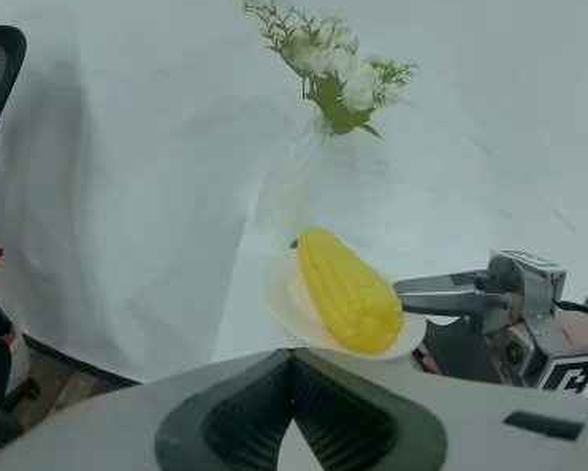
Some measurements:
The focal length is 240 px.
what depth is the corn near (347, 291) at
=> Looks like 13.9cm.
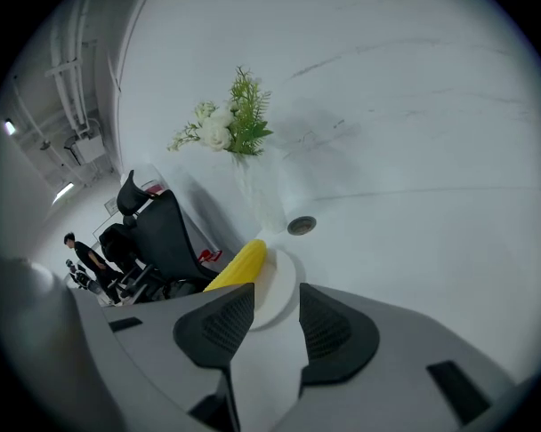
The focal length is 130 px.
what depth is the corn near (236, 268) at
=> Looks like 21.2cm.
